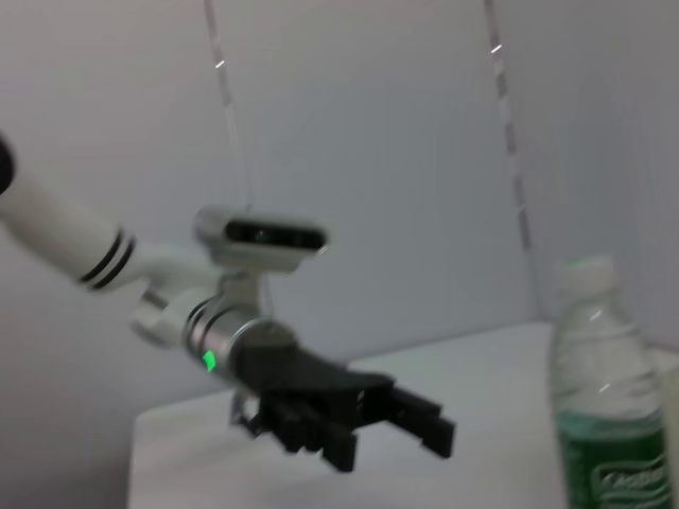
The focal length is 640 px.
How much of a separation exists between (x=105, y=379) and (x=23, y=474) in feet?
0.521

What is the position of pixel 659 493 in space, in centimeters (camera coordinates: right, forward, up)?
(17.3, 35.8, -13.1)

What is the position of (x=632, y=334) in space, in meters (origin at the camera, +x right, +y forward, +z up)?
(0.162, 0.367, -0.044)

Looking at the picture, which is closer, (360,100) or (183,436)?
(183,436)

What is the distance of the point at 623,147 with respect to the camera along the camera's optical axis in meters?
0.738

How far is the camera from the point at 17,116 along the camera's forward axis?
799 mm

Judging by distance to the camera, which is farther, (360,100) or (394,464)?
(360,100)

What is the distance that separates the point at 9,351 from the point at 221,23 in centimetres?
50.0

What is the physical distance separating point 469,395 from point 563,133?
36.4 centimetres

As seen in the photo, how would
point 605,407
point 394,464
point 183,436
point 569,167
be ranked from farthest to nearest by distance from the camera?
point 569,167, point 183,436, point 394,464, point 605,407

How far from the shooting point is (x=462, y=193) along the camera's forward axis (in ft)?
3.097

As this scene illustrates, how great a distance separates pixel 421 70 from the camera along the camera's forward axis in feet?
2.988

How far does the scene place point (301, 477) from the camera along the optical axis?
0.555 metres

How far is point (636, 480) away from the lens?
1.170ft

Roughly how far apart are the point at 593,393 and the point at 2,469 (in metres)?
0.776

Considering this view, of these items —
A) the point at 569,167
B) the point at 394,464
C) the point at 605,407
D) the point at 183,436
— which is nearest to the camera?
the point at 605,407

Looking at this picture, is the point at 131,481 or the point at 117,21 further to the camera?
the point at 117,21

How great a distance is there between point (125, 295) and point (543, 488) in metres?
0.587

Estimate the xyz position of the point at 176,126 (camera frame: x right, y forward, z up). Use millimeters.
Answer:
(-222, 844, 169)

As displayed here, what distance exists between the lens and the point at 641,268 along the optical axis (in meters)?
0.756

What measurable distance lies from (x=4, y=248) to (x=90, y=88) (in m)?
0.227

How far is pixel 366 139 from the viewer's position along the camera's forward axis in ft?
2.964

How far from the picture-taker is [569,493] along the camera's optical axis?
15.03 inches
